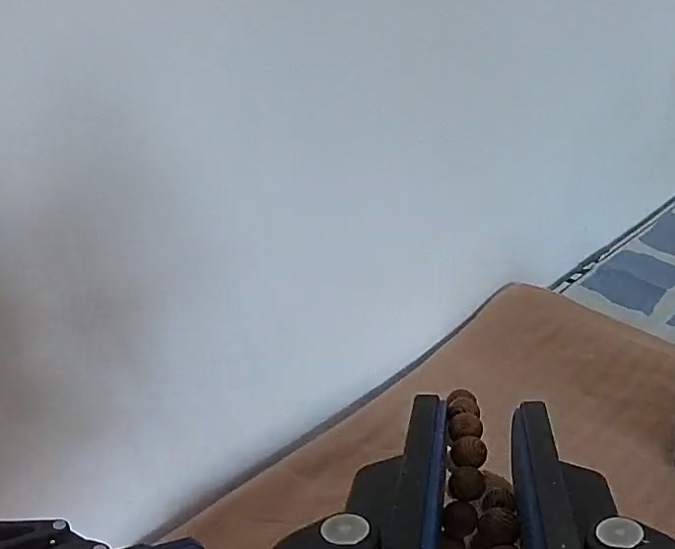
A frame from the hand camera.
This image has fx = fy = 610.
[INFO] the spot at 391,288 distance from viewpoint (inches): 24.9
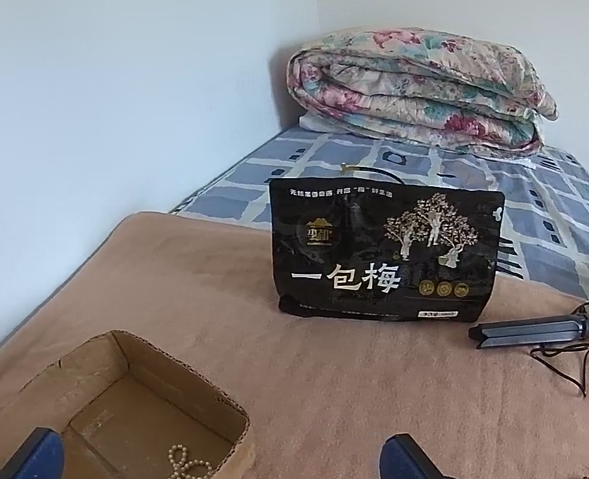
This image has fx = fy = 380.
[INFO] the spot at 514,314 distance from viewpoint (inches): 16.0
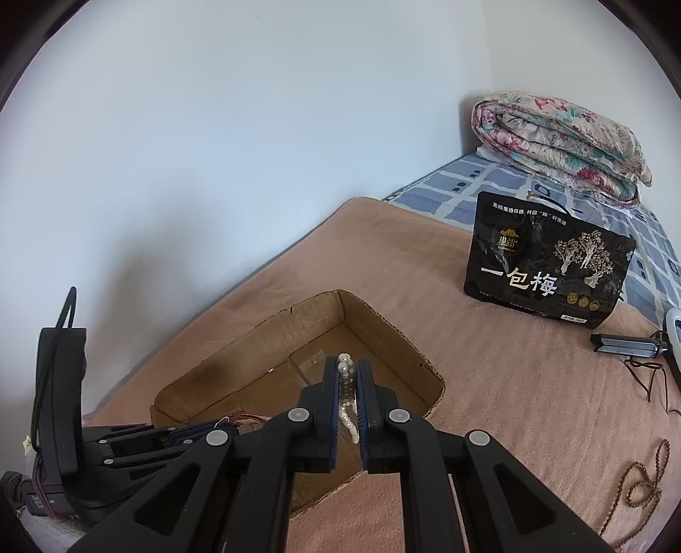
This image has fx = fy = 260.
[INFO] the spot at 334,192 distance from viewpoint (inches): 19.9
